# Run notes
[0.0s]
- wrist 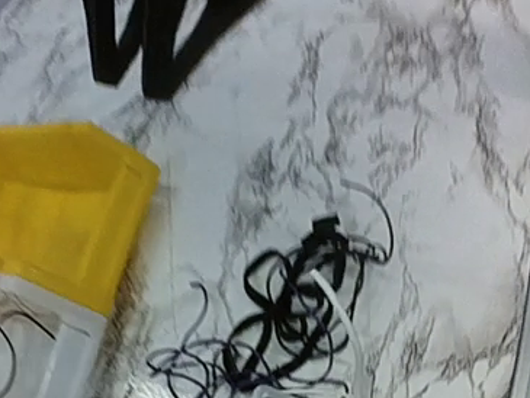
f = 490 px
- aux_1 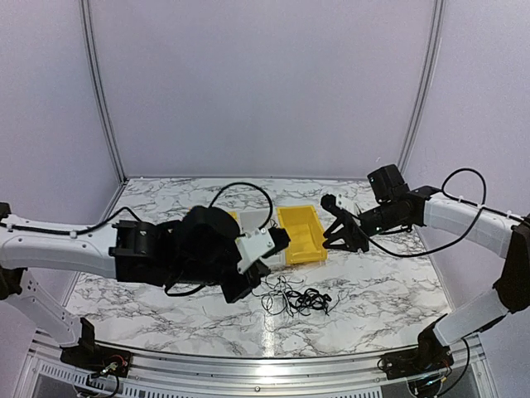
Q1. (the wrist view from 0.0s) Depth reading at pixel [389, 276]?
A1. 12.4 inches

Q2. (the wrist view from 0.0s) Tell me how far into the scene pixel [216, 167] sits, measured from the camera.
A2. 15.2 inches

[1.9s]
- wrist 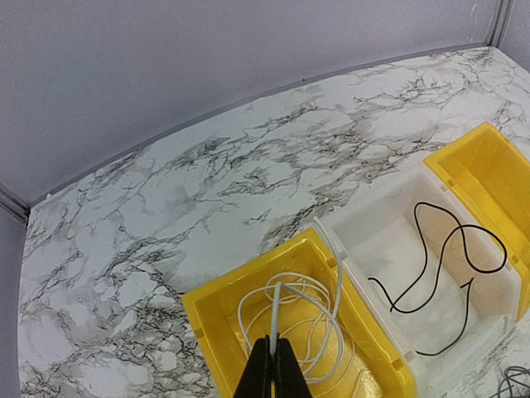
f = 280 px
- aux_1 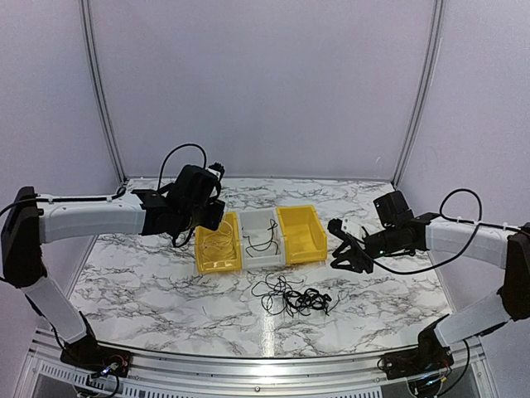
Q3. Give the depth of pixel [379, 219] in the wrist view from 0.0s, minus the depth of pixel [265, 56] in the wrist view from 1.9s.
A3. -2.7 inches

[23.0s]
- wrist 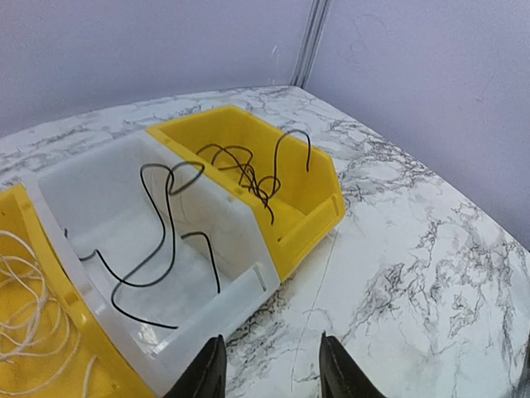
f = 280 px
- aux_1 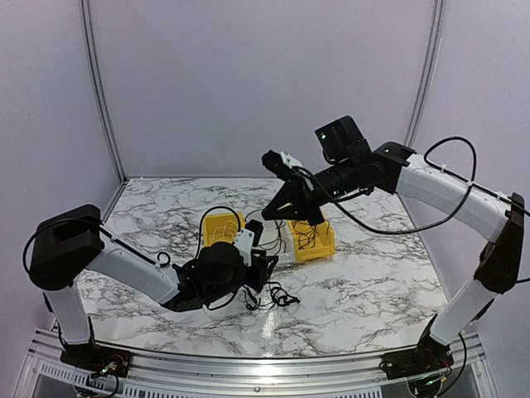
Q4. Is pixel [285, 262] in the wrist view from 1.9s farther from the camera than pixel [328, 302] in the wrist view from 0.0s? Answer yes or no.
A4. no

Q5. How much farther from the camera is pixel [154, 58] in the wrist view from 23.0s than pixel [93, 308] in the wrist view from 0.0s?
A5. 6.2 inches

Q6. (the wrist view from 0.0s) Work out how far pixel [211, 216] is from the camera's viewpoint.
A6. 14.3 inches

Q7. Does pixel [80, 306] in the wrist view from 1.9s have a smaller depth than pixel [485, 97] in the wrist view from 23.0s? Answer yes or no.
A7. yes

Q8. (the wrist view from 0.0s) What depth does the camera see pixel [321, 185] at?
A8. 14.3 inches

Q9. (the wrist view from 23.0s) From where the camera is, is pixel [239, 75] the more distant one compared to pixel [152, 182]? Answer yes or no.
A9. yes

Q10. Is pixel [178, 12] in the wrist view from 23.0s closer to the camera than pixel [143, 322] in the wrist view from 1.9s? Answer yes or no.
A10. no

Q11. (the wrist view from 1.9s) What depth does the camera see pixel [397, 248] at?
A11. 10.6 inches

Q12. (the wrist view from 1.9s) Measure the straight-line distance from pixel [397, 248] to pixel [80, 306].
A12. 15.7 inches

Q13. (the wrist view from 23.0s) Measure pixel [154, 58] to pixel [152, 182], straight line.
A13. 13.8 inches

